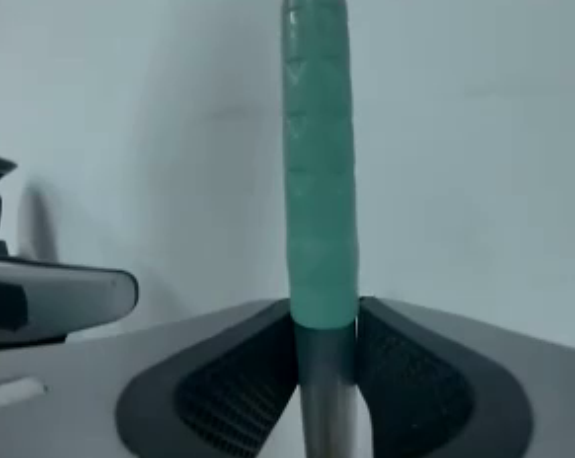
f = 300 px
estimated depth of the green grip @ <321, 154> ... 8 centimetres.
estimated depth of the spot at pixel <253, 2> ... 30 centimetres.
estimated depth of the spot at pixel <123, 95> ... 42 centimetres.
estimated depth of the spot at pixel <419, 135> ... 26 centimetres.
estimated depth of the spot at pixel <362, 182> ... 29 centimetres.
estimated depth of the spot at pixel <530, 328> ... 25 centimetres.
